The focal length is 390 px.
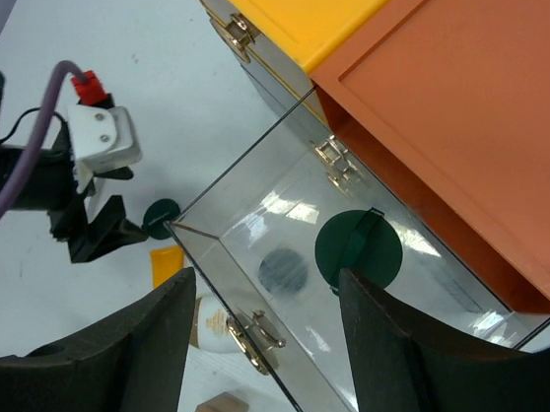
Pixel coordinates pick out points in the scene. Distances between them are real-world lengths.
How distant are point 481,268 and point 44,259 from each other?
526 millimetres

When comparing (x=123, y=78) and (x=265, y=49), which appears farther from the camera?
(x=123, y=78)

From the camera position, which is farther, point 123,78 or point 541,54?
point 123,78

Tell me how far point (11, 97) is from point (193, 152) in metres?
0.36

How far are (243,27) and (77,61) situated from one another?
449 millimetres

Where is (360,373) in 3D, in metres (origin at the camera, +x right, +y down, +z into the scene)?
(0.024, 0.047, 0.108)

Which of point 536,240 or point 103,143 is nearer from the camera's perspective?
point 536,240

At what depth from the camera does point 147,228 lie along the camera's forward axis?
0.48 m

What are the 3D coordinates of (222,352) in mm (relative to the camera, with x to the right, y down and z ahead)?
(-56, 156, 407)

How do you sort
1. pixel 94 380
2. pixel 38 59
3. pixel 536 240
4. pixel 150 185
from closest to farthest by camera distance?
pixel 94 380 → pixel 536 240 → pixel 150 185 → pixel 38 59

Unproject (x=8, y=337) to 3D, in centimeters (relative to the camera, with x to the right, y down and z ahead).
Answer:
(-35.8, 17.7, 50.6)

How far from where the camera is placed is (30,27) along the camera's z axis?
0.64 metres

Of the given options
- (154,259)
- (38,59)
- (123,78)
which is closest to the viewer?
(154,259)

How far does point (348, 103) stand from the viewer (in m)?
0.20

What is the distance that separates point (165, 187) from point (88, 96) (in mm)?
211

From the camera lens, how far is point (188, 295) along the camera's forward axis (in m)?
0.13

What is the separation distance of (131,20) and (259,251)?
41.1cm

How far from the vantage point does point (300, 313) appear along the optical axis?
15.99 inches

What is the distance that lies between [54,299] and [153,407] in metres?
0.49

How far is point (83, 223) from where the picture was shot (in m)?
0.36

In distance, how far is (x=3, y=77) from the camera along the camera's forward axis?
10.38 inches

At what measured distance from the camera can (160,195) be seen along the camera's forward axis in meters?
0.49

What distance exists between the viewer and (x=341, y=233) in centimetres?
24.4
